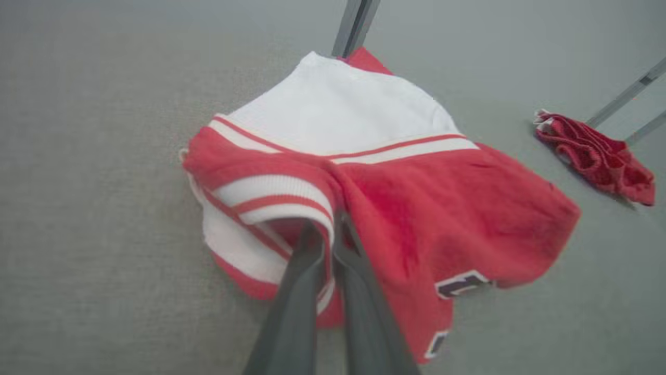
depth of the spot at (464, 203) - 12.7 centimetres
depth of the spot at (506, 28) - 61.7 centimetres
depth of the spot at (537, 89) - 77.9 centimetres
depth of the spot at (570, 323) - 18.6 centimetres
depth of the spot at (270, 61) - 27.2 centimetres
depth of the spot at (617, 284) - 23.2 centimetres
